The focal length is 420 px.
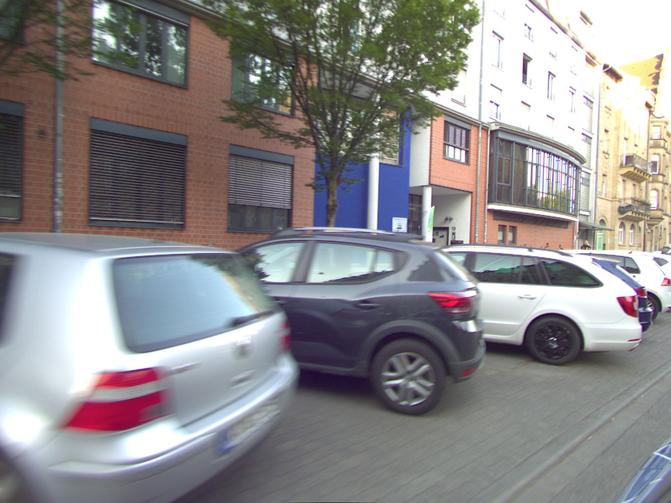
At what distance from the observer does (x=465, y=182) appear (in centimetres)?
2064

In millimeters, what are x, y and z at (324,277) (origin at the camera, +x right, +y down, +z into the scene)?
(-107, 242, 4072)

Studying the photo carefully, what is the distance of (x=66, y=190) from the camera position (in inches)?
379

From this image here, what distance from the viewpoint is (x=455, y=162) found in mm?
20027

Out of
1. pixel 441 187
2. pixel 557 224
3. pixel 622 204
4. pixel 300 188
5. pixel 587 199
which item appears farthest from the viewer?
pixel 622 204

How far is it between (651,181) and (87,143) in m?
51.6

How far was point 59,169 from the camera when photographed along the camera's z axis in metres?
9.40

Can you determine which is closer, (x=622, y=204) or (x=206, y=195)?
(x=206, y=195)

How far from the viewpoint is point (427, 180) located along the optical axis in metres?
19.0

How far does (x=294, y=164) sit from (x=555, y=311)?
1012cm

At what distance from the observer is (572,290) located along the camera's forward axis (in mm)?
5398

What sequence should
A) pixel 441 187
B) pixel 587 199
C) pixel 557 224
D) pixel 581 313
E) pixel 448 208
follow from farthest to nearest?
pixel 587 199
pixel 557 224
pixel 448 208
pixel 441 187
pixel 581 313

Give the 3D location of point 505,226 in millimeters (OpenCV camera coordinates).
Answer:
(9691, -1405, 23839)

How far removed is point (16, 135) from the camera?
9096mm

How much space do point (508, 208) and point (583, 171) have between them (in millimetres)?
13348

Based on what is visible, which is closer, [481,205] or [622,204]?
[481,205]

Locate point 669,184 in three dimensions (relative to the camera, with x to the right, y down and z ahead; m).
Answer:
(35.15, -6.81, 44.06)

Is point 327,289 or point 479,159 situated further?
point 479,159

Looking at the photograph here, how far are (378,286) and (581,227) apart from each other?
32.7 metres

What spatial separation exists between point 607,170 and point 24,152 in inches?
1528

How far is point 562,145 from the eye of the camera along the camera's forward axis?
25245 millimetres

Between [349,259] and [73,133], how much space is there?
8892 mm

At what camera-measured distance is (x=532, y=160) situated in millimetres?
23591
